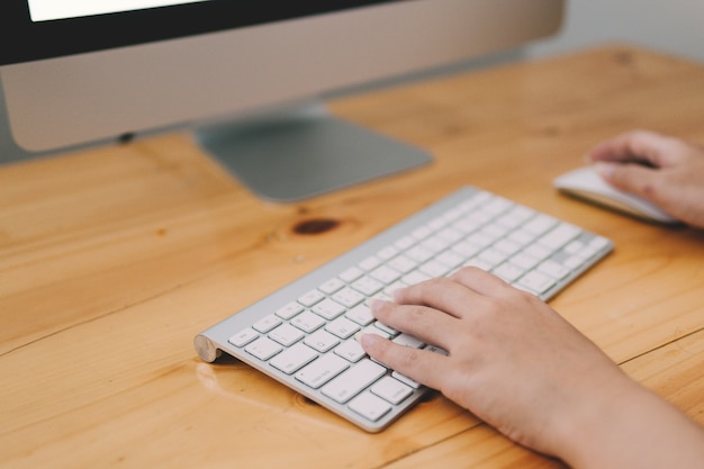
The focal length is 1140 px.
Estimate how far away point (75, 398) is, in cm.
66.8
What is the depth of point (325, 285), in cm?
72.8
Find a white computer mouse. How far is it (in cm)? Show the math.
Position in the image: (608, 195)
Opposite edges: (560, 176), (678, 222)
Size in the image = sqrt((678 - 560)^2 + (222 - 176)^2) = 127 px
True size: about 9.5 cm
Distance from the camera = focal length * true size / size in the image = 1140 * 9.5 / 127 = 85.3 cm
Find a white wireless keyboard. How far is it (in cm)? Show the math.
Position in the image: (380, 268)
Opposite edges: (205, 359), (569, 224)
Size in the image = sqrt((569 - 205)^2 + (359 - 224)^2) = 388 px
True size: about 24.8 cm
Distance from the camera = focal length * true size / size in the image = 1140 * 24.8 / 388 = 72.9 cm
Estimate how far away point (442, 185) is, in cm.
90.2
